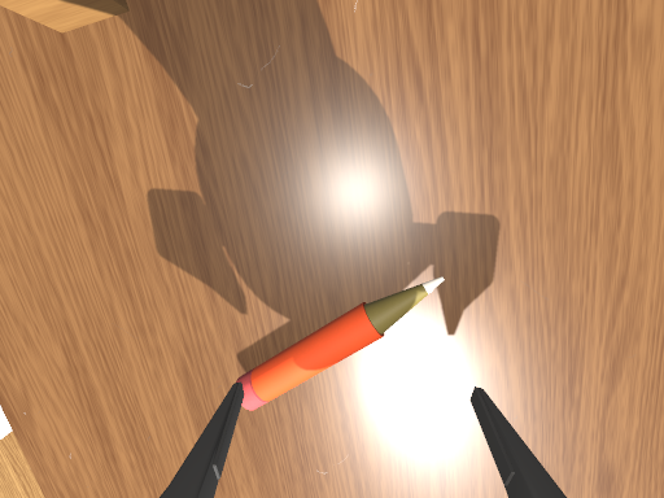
please estimate depth for the marker at pixel <328, 345>
(Unit: cm)
13.6

Quick one: depth of the point at <33, 484>, in cm?
112.7

Which is the far one, the point at <545, 94> or the point at <132, 280>?
point at <132, 280>

Okay, the point at <158, 140> versus the point at <158, 415>: which one's closer to the camera?
point at <158, 140>

i need the depth for the point at <34, 327>
(Unit: cm)
16.8

